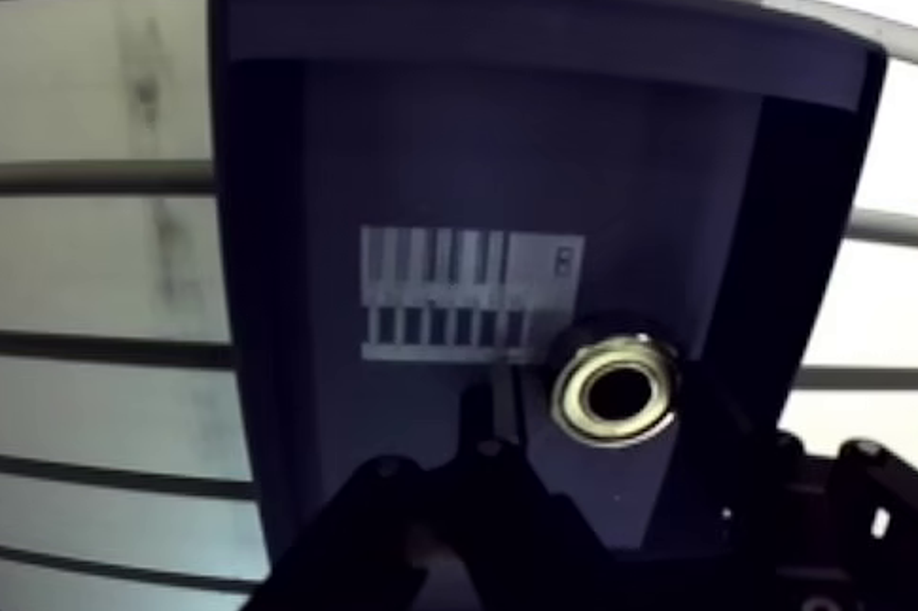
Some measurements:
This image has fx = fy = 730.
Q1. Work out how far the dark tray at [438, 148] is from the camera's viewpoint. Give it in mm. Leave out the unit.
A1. 150

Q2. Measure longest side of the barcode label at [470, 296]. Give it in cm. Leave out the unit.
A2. 5.0

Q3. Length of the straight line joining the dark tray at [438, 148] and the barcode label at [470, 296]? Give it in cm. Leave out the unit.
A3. 3.7

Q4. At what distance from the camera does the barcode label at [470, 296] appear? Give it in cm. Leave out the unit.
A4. 16.9

